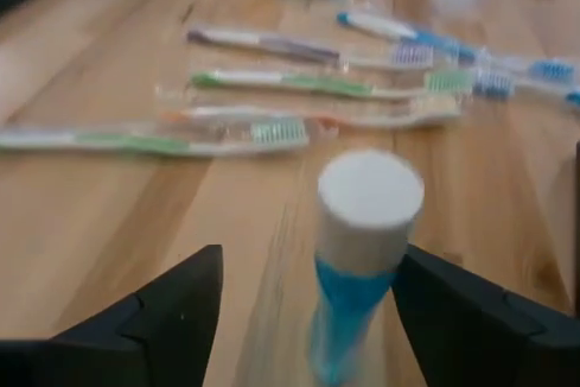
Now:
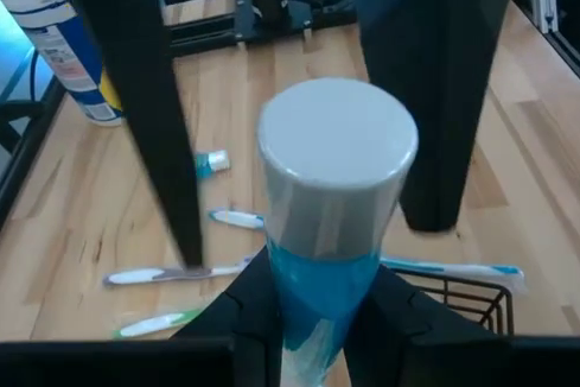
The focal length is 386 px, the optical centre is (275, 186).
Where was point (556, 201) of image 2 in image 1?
out of view
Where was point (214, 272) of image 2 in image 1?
[342, 57]
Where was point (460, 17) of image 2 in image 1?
moved
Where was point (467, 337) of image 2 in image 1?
on the gripper
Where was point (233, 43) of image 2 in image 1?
out of view
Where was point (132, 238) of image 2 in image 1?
[233, 13]
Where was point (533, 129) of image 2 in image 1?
out of view
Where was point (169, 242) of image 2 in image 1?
[281, 26]
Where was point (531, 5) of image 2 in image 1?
out of view
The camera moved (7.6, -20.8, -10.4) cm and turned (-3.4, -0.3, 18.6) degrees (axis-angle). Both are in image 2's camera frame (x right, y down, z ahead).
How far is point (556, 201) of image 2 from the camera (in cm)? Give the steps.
Same point in image 1: out of view, so can't triangulate
Estimated depth ≈ 36.3 cm
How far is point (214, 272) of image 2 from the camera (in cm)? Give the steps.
Same point in image 1: (342, 57)
Lens distortion: small
Without the rotation = (342, 57) rotated by (3.4, 0.3, -18.6) degrees = (296, 16)
Parallax in y = 16 - 272 = -256 px
Pixels from centre = 16 - 186 = -170 px
Depth = (focal length × move down - pixels from centre × move ahead) / parallax = (386 × (-20.8) - (-170) × (-10.4)) / (-256) = (-8028.8 - 1768) / (-256) = -9796.8 / (-256) = 38.3 cm
